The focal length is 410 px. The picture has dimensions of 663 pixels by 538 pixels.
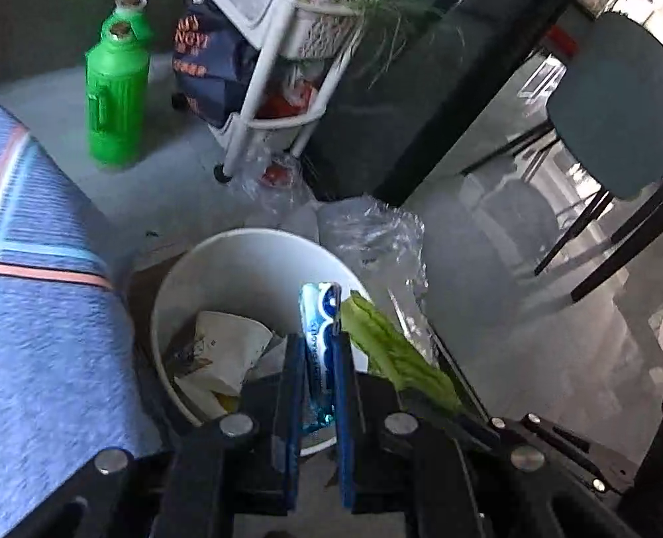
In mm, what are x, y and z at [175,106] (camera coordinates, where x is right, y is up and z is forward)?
(-427, 442, 998)

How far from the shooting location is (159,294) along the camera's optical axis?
0.969 feet

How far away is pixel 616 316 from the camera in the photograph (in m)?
1.55

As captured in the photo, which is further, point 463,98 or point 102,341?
point 463,98

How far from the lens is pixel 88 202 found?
218 millimetres

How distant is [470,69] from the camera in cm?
60.9

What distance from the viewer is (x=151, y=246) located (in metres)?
0.80

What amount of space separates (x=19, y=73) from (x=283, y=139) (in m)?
0.77

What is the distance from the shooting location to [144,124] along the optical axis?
0.93 metres

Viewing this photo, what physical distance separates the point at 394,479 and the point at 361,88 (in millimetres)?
851

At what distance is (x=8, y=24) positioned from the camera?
0.61 m

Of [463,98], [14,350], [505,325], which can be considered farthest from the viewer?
[505,325]

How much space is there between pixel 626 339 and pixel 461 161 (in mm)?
1148

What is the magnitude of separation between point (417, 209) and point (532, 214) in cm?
70.1

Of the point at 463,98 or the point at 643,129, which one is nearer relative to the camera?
the point at 463,98

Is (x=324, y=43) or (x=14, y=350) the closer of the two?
(x=14, y=350)

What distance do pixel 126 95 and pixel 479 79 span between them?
2.195 feet

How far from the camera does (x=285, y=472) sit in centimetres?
7.2

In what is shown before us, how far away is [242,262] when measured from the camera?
386 mm

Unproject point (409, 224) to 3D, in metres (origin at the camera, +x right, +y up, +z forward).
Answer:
(0.165, 0.094, 0.849)

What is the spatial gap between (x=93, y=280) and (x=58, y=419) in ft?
0.25

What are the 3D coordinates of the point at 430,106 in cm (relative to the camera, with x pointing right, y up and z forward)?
(18.7, 30.1, 70.4)

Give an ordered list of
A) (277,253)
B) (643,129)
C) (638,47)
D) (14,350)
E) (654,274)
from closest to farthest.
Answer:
(14,350) < (277,253) < (638,47) < (643,129) < (654,274)
